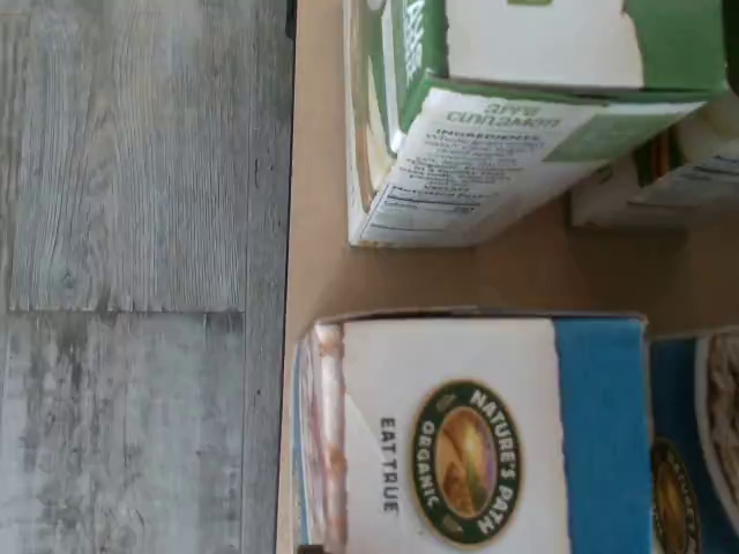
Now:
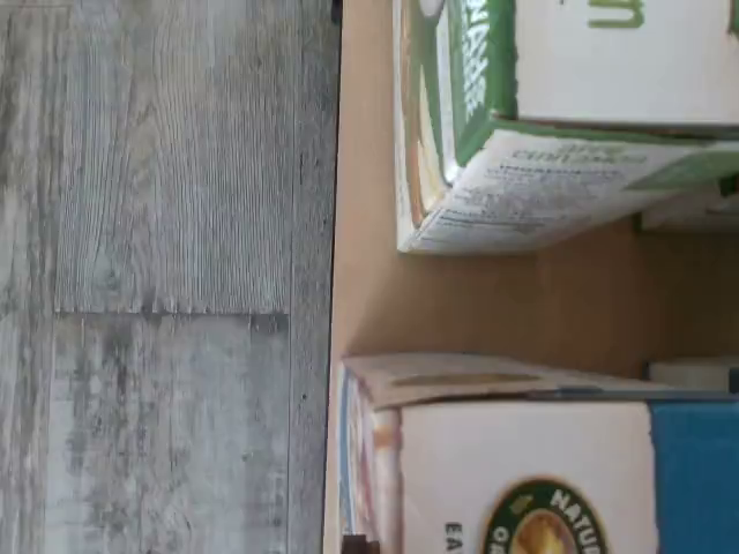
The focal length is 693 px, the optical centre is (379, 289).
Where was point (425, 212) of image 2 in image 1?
[373, 192]
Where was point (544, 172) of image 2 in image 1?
[475, 137]
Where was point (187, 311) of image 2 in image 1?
[143, 309]
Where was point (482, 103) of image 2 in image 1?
[419, 66]
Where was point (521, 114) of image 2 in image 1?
[452, 74]
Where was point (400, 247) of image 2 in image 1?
[351, 239]
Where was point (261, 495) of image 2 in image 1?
[215, 490]
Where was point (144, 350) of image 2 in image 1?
[99, 347]
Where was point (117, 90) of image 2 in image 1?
[76, 96]
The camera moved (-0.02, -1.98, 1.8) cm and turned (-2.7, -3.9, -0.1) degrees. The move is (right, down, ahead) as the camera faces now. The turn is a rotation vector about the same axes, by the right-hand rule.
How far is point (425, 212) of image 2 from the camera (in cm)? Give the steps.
Match in image 1: (373, 192)
Lens distortion: small
Without the rotation = (373, 192) rotated by (2.7, 3.9, 0.1) degrees = (421, 158)
Parallax in y = 158 − 212 = -54 px
Pixels from centre = 158 − 289 = -131 px
Depth = (focal length × move down − pixels from centre × move ahead) / parallax = (693 × (-1.98) − (-131) × 1.8) / (-54) = (-1372.14 − (-235.8)) / (-54) = -1136.34 / (-54) = 21.0 cm
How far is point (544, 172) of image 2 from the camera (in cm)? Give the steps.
Match in image 1: (475, 137)
Lens distortion: small
Without the rotation = (475, 137) rotated by (2.7, 3.9, 0.1) degrees = (525, 101)
Parallax in y = 101 − 172 = -71 px
Pixels from centre = 101 − 289 = -188 px
Depth = (focal length × move down − pixels from centre × move ahead) / parallax = (693 × (-1.98) − (-188) × 1.8) / (-71) = (-1372.14 − (-338.4)) / (-71) = -1033.74 / (-71) = 14.6 cm
